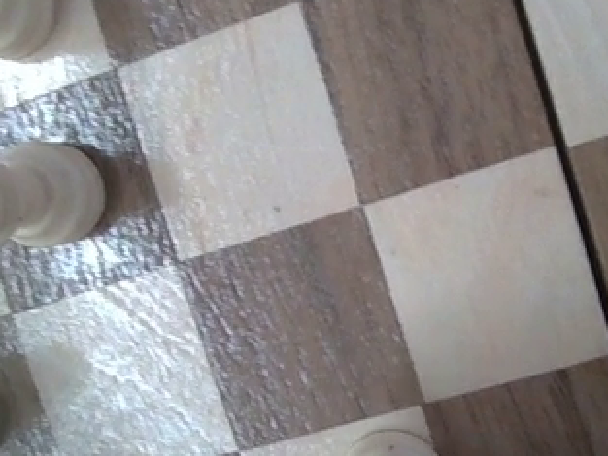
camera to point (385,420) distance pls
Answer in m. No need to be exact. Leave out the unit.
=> 0.11
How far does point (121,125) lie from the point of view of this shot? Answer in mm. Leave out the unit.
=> 118
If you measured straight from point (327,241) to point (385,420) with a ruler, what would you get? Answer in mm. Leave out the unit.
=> 28
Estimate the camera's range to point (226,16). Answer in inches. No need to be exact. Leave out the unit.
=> 4
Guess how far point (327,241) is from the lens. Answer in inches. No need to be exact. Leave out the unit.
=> 4
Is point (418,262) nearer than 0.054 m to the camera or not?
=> no
